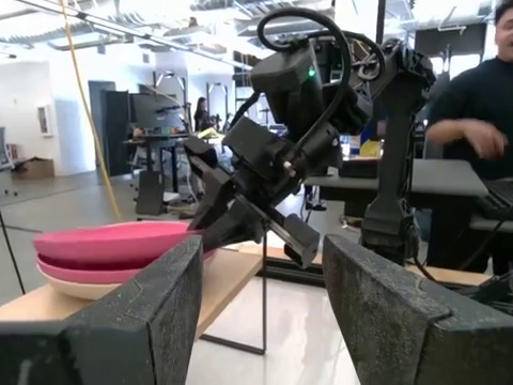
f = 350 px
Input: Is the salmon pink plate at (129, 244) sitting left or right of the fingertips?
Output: left
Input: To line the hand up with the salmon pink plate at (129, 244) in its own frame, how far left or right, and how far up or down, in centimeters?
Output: left 10.3; down 9.0
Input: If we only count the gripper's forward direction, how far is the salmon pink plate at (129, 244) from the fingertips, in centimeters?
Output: 17.6
